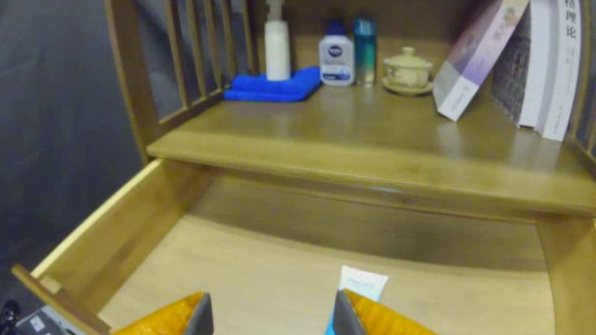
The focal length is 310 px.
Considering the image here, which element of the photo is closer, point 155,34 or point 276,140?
point 276,140

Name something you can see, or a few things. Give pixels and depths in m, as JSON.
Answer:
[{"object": "already pulled-out pale wooden drawer", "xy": [271, 275], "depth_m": 0.311}, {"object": "wooden table", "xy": [368, 149], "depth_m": 0.310}]

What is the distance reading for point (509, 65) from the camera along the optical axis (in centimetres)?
35.7

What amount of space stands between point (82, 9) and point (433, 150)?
127.8 cm

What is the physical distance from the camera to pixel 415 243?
334 millimetres

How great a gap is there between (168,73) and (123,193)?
0.941m

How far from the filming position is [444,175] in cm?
25.8

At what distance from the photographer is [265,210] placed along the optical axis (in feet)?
1.333

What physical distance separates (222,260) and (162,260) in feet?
0.241

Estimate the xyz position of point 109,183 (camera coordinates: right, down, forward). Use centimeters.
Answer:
(-79.7, 7.5, 114.9)

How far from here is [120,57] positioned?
28.4 cm

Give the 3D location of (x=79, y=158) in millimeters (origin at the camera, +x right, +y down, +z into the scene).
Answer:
(-860, -47, 1011)

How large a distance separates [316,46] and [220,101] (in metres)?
0.218

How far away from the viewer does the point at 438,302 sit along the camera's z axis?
0.845 feet

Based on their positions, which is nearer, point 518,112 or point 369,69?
point 518,112

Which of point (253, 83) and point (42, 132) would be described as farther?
point (42, 132)

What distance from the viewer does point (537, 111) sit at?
31.6cm

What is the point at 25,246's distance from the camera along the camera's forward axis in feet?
2.747
